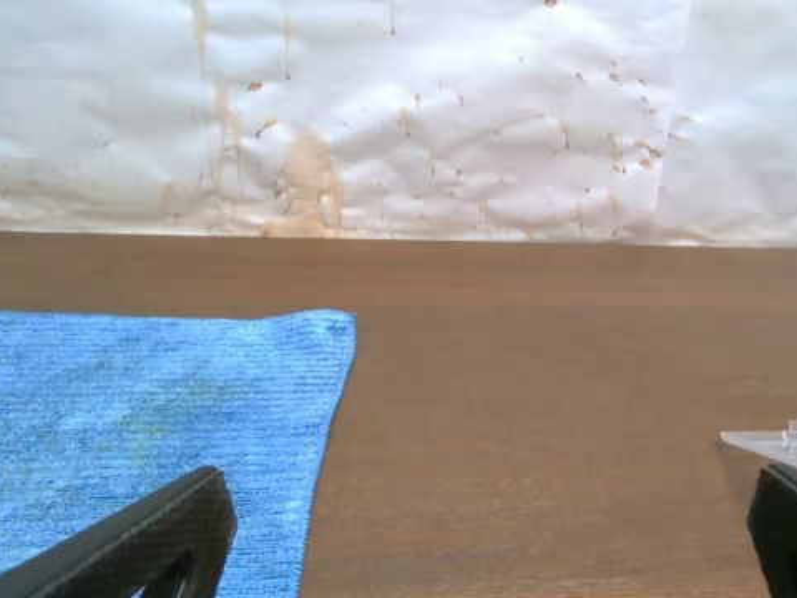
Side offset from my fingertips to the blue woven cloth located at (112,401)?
left: 10.3 in
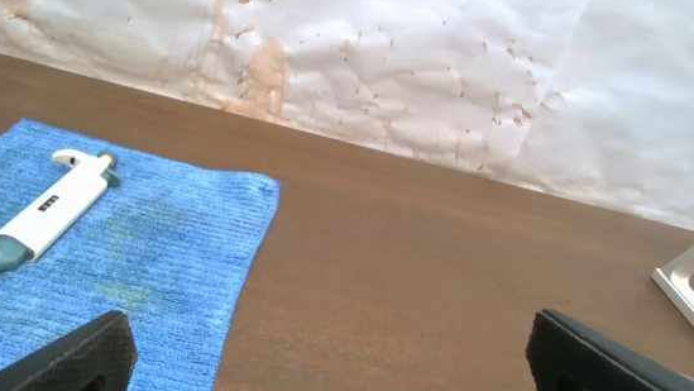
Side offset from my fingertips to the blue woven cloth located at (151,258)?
left: 6.0 in
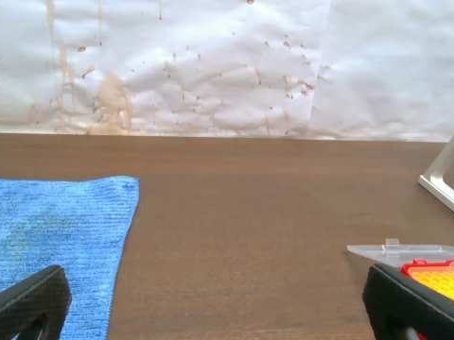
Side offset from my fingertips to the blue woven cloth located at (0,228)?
left: 10.3 in
